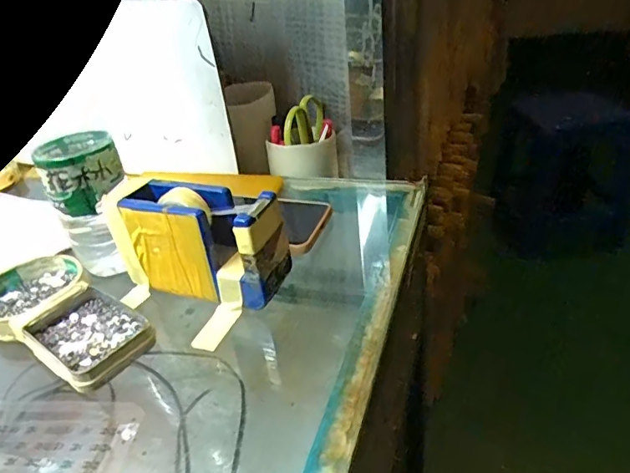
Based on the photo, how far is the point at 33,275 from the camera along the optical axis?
1.355 ft

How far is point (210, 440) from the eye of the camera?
17.85 inches

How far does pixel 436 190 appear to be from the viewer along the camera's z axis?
942mm

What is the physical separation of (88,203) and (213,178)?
18.8 cm

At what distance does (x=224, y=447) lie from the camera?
448 millimetres

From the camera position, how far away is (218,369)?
52.1cm

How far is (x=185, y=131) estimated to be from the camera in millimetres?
533

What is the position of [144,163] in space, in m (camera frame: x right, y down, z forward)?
(-0.203, -0.087, 0.577)

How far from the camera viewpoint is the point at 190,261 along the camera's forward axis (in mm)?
352

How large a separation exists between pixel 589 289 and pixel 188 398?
3.542 ft

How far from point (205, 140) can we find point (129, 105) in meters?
0.107

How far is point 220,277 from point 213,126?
22.5 cm

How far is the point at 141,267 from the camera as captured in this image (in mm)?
380

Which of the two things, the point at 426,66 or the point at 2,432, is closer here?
the point at 2,432

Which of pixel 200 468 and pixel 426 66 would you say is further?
pixel 426 66

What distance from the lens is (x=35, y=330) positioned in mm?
343

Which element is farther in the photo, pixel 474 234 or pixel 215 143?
pixel 474 234

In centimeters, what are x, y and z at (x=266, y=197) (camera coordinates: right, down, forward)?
(-3.4, -2.7, 33.9)

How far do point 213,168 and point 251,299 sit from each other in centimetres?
24.1

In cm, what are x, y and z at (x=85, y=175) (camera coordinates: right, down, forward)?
(-17.5, -4.6, 36.8)

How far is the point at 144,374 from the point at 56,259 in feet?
0.575

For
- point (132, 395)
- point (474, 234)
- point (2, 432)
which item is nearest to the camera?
point (2, 432)

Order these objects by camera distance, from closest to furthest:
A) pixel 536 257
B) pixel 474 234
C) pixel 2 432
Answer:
pixel 2 432 → pixel 474 234 → pixel 536 257
